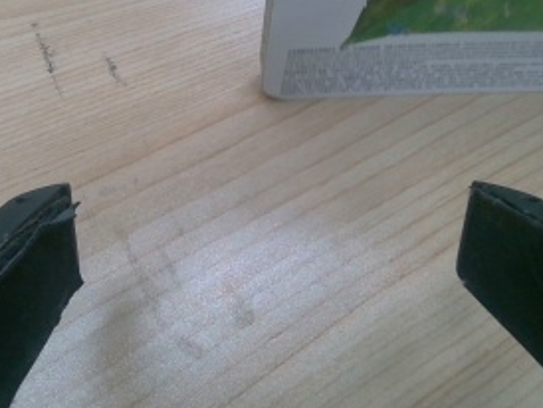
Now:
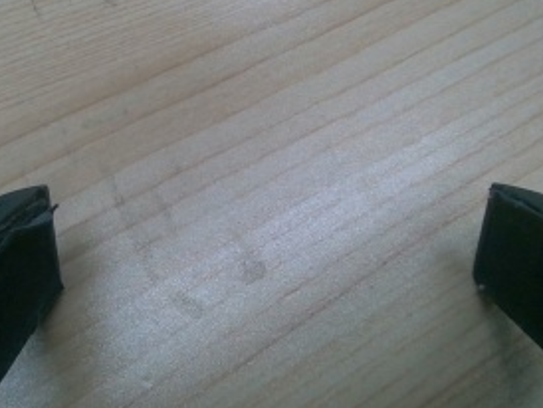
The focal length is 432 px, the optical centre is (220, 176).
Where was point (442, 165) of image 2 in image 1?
[400, 226]
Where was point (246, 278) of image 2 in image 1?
[238, 324]
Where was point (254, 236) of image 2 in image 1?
[244, 289]
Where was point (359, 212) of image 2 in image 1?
[331, 268]
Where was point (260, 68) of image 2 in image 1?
[249, 141]
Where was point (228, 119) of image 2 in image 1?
[223, 187]
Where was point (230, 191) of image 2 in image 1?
[225, 249]
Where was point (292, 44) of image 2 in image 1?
[276, 120]
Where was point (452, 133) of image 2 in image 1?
[409, 198]
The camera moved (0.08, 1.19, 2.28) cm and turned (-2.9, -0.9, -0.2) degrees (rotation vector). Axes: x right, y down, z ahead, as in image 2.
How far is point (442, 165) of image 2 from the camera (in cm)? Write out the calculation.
In image 1: (400, 226)
Lens distortion: small
With the camera's turn undone = (400, 226) rotated by (2.9, 0.9, 0.2) degrees = (407, 205)
Disparity in y = 205 - 165 = 40 px
Pixels from centre = 205 - 176 = 29 px
Depth = (focal length * move down - pixels from centre * move ahead) / disparity = (432 * 1.19 - 29 * 2.28) / 40 = (514.08 - 66.12) / 40 = 447.96 / 40 = 11.2 cm
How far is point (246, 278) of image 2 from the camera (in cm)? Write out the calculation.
In image 1: (238, 324)
Lens distortion: small
With the camera's turn undone = (238, 324) rotated by (2.9, 0.9, 0.2) degrees = (244, 300)
Disparity in y = 300 - 278 = 22 px
Pixels from centre = 300 - 176 = 124 px
Depth = (focal length * move down - pixels from centre * move ahead) / disparity = (432 * 1.19 - 124 * 2.28) / 22 = (514.08 - 282.72) / 22 = 231.36 / 22 = 10.5 cm
